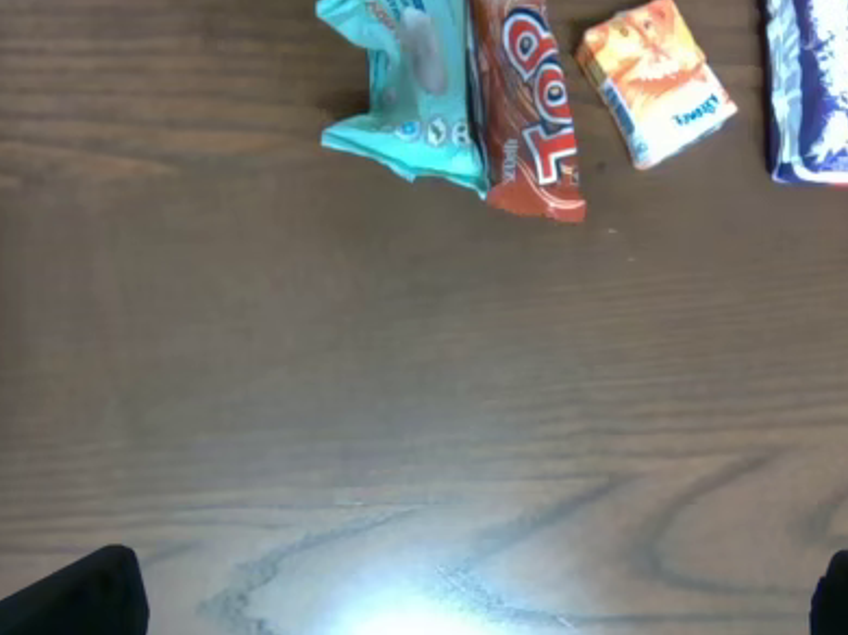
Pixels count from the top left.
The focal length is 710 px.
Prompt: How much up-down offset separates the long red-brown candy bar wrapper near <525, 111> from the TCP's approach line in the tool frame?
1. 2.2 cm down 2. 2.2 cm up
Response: 2

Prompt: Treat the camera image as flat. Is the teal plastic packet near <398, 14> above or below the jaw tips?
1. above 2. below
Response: 1

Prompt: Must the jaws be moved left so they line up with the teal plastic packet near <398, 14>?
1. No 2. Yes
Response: 2

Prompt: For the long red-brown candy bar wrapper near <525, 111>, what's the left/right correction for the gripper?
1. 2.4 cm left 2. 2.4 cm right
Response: 2

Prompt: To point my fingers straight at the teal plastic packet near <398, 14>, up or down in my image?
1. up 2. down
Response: 1

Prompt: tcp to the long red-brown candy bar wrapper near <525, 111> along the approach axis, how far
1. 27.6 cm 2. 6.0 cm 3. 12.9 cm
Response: 1

